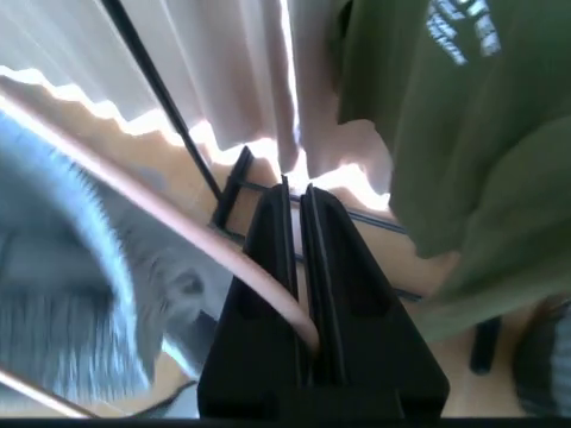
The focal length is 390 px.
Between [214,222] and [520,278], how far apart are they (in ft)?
2.830

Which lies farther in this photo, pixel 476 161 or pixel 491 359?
pixel 491 359

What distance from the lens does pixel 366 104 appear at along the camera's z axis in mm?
626

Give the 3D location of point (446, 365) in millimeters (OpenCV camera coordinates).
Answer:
(378, 358, 923)

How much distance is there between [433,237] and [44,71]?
989 millimetres

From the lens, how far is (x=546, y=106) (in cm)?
26.9

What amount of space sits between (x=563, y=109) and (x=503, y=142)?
0.211 feet

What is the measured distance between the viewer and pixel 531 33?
0.828ft

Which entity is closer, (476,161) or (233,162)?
(476,161)

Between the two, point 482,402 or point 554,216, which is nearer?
point 554,216

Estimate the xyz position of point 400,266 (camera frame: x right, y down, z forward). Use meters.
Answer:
(0.293, 0.136, 1.010)

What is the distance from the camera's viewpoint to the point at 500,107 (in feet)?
1.000

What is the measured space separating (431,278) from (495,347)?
0.205 metres

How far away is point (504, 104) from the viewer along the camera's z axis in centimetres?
29.9

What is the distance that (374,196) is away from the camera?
1.074 m

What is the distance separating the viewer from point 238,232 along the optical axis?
1108 mm

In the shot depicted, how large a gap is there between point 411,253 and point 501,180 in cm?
72.9

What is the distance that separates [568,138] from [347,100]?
0.409m

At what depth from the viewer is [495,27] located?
0.289 meters

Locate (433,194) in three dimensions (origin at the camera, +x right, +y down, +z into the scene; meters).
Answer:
(0.190, -0.025, 0.507)

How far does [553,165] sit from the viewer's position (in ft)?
0.851
